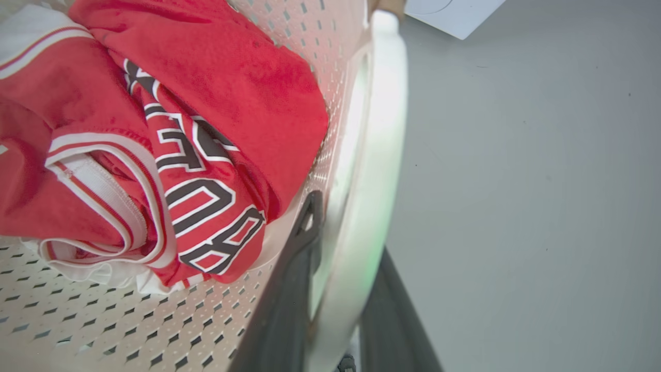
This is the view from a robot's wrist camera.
Input: What's the camera's distance to pixel (457, 90)? Measure in centimetres. Reply in plain English.
Output: The depth of pixel (457, 90) is 42.6 centimeters.
Input: What's the camera's distance to pixel (108, 31)? Measure in centimetres. Reply in plain English.
Output: The depth of pixel (108, 31) is 15.8 centimeters.
Input: What's the camera's distance to pixel (99, 62)? Measure in centimetres. Reply in plain English.
Output: The depth of pixel (99, 62) is 15.6 centimeters.
Input: What's the camera's distance to pixel (253, 165)? Measure in centimetres. Reply in plain English.
Output: The depth of pixel (253, 165) is 16.4 centimeters.
Input: What's the camera's distance to pixel (588, 315)? Measure in centimetres. Reply in plain English.
Output: The depth of pixel (588, 315) is 36.6 centimeters.
Input: What's the camera's distance to pixel (423, 242)? Measure in centimetres. Reply in plain English.
Output: The depth of pixel (423, 242) is 40.9 centimeters.
Input: What's the depth to pixel (140, 275)? Measure in centimetres. Reply in plain English.
Output: The scene depth at pixel (140, 275) is 18.2 centimeters.
Input: Tell me how far it is between pixel (457, 90) and pixel (99, 62). Measure in centimetres. Reply in plain English.
Output: Measured point to point, pixel (457, 90) and pixel (99, 62) are 46.0 centimeters apart.
